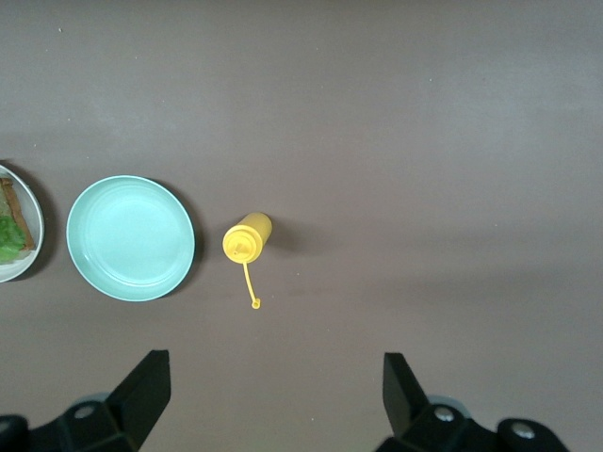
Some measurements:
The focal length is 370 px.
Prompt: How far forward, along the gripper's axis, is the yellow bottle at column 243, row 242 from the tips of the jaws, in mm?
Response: 264

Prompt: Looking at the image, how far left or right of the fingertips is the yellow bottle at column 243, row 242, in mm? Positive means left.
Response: 57

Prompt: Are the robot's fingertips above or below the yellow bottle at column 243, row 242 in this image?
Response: below

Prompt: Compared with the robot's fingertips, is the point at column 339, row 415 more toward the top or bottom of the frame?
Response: bottom

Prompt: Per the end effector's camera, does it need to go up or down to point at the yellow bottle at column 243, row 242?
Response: up

